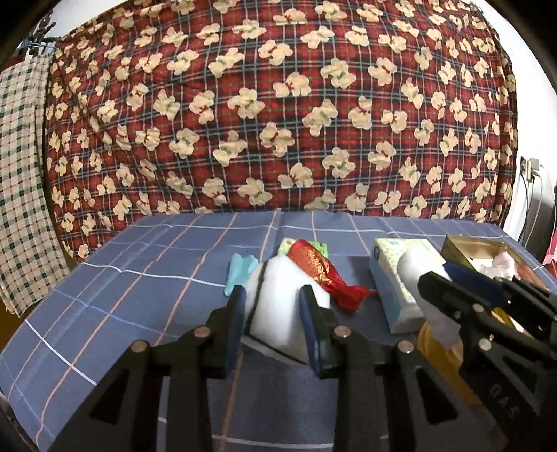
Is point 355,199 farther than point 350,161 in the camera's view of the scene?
Yes

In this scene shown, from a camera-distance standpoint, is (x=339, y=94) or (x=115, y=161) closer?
(x=339, y=94)

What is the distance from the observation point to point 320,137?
405 mm

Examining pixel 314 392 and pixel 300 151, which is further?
pixel 300 151

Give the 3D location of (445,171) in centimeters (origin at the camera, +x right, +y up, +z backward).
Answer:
(47.4, 18.2, -42.0)

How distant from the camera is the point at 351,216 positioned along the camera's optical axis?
1.519 ft

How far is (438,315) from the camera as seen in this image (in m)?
0.097

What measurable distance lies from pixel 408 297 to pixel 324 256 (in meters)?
0.133

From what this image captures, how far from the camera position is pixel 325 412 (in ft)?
0.384

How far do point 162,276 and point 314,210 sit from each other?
0.364 m

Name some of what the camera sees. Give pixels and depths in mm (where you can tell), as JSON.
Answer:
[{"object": "green packet", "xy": [322, 248]}, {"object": "blue checked cloth", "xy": [139, 278], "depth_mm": 268}, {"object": "light blue glove", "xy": [240, 268], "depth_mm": 267}, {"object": "red brocade pouch", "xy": [313, 264], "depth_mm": 243}, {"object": "white foam block", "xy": [279, 313], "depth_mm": 103}, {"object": "bear-print quilt", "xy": [279, 122], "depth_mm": 390}]

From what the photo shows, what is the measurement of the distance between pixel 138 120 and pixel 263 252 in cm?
44.4

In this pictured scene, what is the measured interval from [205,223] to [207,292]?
0.232 m

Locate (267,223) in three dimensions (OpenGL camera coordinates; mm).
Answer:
(-10, 29, -438)

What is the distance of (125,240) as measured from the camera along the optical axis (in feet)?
1.269

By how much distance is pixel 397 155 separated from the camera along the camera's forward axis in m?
0.415

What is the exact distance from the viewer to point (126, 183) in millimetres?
498

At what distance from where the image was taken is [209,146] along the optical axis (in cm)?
42.2
